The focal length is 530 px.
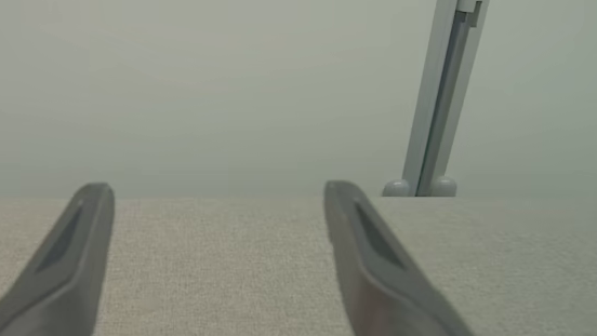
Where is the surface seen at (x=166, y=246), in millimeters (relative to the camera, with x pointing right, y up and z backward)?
(-100, -60, -394)

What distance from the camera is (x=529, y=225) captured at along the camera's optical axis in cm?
48.1

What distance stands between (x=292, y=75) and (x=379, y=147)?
17.8 centimetres

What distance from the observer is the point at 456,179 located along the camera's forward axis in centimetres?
87.1

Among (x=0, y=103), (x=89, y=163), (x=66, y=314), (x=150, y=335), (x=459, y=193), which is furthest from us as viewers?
(x=459, y=193)

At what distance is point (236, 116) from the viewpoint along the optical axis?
2.426 ft

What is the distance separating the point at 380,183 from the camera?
32.94 inches

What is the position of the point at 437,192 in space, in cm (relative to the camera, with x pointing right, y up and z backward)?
(21.4, -3.9, -86.7)

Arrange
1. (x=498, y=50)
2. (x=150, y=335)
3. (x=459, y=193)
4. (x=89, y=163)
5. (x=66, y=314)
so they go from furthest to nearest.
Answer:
(x=459, y=193)
(x=498, y=50)
(x=89, y=163)
(x=150, y=335)
(x=66, y=314)

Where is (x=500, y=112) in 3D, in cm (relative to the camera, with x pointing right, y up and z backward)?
(29.5, 8.2, -82.7)

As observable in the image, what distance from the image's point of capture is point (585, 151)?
0.877 m

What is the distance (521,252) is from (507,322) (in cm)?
10.0

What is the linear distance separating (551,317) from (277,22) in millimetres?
480

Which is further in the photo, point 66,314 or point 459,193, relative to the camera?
point 459,193

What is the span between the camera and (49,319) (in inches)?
2.74

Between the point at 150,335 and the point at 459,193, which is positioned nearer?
the point at 150,335

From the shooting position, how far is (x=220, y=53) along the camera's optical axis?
0.696 meters

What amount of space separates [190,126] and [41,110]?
7.98 inches

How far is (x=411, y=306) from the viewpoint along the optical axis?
7.8 cm

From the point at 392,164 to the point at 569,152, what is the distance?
0.922ft

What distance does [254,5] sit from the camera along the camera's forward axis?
2.230ft

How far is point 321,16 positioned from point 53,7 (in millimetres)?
343

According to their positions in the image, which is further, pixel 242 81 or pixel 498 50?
pixel 498 50
